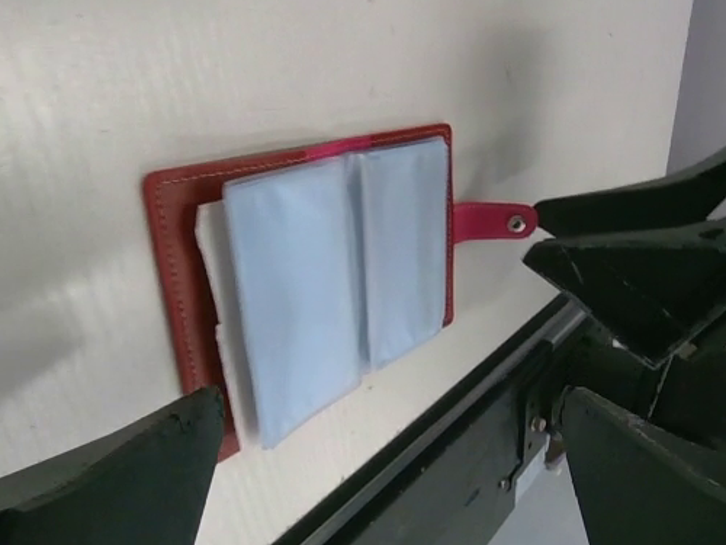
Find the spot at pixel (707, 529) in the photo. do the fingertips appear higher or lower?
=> higher
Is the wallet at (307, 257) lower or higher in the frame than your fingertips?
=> higher
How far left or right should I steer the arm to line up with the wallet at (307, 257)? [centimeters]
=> left 3.0 cm
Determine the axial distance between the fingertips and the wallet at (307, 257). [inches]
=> 2.7 in
